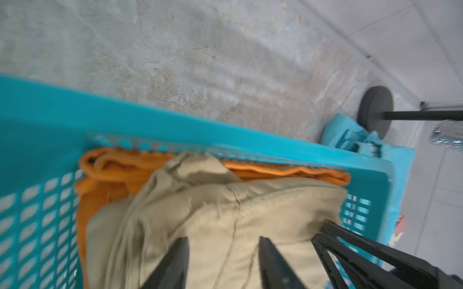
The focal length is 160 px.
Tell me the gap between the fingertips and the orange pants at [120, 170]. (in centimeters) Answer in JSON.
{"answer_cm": 9.0}

